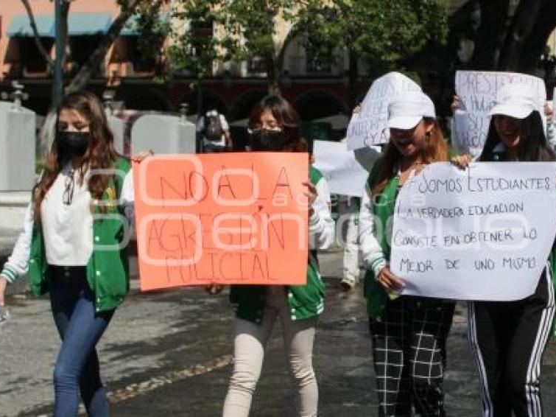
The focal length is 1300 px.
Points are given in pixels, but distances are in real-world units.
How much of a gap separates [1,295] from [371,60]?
32096 millimetres

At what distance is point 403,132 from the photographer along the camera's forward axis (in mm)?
5296

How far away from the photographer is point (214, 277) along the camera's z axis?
5.68m

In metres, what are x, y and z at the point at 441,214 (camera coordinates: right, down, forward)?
(0.68, 0.03, 5.38)

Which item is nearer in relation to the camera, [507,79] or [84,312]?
[84,312]

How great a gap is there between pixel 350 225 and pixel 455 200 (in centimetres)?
816

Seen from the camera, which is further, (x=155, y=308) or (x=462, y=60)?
(x=462, y=60)

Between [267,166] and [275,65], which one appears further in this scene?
[275,65]

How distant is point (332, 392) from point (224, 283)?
6.96ft

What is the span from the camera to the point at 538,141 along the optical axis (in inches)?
208

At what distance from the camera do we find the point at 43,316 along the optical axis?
10.7 meters

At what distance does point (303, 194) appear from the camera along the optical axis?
554cm

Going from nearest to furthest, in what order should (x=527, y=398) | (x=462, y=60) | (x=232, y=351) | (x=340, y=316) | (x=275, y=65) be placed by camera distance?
(x=527, y=398)
(x=232, y=351)
(x=340, y=316)
(x=275, y=65)
(x=462, y=60)

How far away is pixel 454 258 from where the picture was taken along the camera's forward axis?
5.36 metres

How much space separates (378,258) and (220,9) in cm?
2947

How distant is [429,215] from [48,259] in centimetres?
162

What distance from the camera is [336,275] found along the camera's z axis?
14.2 m

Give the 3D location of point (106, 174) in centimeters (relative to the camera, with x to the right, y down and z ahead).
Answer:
(-74, -15, 558)

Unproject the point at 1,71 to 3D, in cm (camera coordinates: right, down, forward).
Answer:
(-1281, -632, 6022)

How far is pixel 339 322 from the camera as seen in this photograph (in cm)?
1054

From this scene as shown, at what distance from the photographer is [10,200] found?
1534cm

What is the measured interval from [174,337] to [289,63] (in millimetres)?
48025

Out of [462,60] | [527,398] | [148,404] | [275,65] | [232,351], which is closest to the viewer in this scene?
[527,398]
